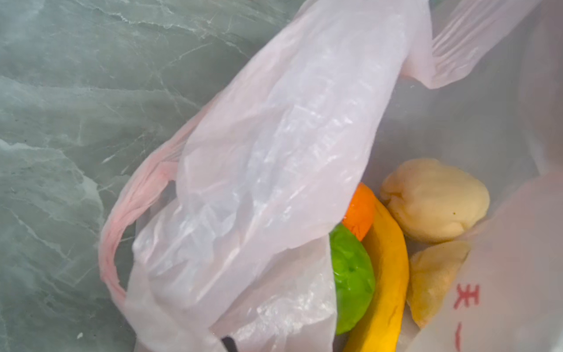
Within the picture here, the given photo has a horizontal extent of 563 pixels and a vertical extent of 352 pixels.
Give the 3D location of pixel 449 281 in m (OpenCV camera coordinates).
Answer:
(0.104, 0.064, 0.215)

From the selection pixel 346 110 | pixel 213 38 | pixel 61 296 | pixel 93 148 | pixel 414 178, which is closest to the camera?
pixel 346 110

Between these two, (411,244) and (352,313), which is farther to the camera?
(411,244)

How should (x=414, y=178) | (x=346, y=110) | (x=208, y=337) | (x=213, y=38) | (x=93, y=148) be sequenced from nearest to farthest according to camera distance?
(x=208, y=337), (x=346, y=110), (x=93, y=148), (x=414, y=178), (x=213, y=38)

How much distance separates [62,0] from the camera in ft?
0.823

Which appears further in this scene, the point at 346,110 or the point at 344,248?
the point at 344,248

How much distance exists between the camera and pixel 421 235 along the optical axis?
0.788ft

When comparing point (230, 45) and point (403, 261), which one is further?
point (230, 45)

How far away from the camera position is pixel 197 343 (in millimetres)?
81

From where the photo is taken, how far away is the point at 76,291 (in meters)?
0.170

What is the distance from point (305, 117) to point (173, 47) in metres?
0.226

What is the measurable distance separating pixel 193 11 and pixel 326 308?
30.3cm

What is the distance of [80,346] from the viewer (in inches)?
6.30

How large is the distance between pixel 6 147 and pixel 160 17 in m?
0.186

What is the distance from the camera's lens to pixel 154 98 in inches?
9.83

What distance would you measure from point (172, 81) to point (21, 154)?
137 millimetres

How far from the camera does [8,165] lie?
179 mm

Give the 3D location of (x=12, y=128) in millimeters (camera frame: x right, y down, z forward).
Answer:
(-204, -35, 190)

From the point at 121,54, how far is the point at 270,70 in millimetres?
213

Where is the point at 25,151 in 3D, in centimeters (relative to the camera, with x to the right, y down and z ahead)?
(-19.1, -1.8, 18.8)

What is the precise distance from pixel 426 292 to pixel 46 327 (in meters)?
0.250

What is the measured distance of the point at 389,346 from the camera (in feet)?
0.630

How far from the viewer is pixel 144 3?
28.9 cm
